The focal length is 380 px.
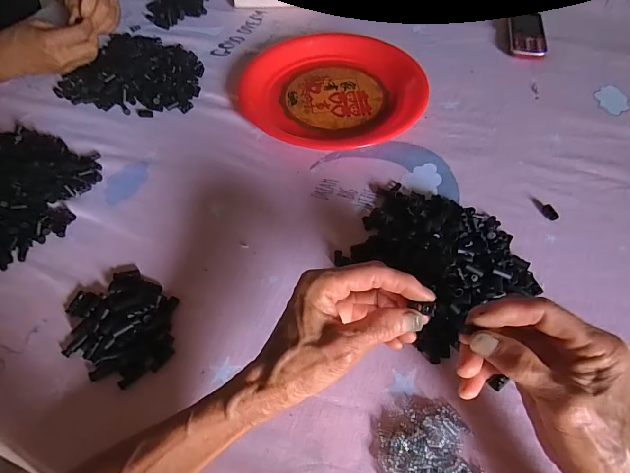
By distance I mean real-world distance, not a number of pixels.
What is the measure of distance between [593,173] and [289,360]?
443mm

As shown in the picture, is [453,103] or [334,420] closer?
[334,420]

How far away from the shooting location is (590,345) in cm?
22.4

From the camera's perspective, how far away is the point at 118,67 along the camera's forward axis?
0.588 m

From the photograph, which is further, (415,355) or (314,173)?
(314,173)

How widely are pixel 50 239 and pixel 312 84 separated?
40.0 centimetres

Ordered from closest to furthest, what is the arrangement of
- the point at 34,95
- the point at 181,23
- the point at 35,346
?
1. the point at 35,346
2. the point at 34,95
3. the point at 181,23

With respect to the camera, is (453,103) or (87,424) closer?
(87,424)

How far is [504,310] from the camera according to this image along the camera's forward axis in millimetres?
242

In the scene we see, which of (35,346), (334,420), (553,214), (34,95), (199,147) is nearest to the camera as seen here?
(334,420)

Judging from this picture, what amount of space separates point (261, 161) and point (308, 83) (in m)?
0.171

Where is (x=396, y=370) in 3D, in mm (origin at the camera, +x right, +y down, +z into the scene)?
(72, 119, 335)

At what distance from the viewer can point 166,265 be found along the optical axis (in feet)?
1.300

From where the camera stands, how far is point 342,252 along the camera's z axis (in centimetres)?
39.8

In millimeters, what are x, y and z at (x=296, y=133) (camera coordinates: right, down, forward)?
(-25, -139, 508)

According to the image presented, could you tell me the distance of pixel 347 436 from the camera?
0.306 m

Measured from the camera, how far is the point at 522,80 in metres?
0.556

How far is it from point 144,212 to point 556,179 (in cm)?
49.0

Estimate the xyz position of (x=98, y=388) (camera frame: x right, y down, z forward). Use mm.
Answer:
(-189, 133, 328)

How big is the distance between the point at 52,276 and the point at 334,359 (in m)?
0.333

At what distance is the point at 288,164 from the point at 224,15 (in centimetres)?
41.9

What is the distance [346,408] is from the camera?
31.7cm

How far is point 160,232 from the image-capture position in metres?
0.421
